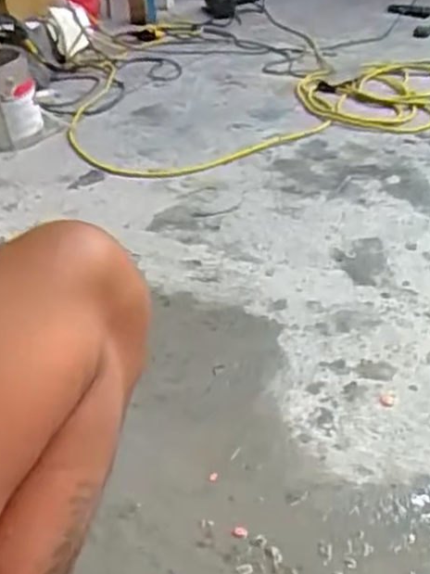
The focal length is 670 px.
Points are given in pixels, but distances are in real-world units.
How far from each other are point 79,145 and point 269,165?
502 mm

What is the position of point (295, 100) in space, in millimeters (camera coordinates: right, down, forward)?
(215, -496, 1829)

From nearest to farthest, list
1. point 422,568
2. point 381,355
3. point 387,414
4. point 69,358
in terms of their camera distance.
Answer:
point 69,358 < point 422,568 < point 387,414 < point 381,355

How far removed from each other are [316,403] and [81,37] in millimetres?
1768

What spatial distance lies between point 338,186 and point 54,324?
1.078 m

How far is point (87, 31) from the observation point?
2.288 meters

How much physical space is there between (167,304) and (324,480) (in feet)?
1.402

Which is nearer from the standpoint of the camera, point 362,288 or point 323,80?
point 362,288

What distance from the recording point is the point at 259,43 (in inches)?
91.22

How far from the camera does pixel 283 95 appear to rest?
190.0 centimetres

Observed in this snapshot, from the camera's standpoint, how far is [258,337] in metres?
1.031

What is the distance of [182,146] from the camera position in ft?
5.408

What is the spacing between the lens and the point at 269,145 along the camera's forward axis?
163.2cm

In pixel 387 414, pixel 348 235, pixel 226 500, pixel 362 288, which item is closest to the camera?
pixel 226 500

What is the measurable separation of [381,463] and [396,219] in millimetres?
610

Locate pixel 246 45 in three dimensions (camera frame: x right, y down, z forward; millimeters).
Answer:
(110, -818, 2342)

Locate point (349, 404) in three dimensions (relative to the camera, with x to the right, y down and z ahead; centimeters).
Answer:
(18.0, 15.7, 88.9)

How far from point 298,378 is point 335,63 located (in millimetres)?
1485

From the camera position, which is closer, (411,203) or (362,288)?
(362,288)

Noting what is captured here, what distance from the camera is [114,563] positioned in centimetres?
71.7

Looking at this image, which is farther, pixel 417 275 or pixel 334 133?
pixel 334 133

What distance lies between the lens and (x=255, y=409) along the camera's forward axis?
0.902 meters

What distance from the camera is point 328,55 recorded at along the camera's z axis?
7.344 ft
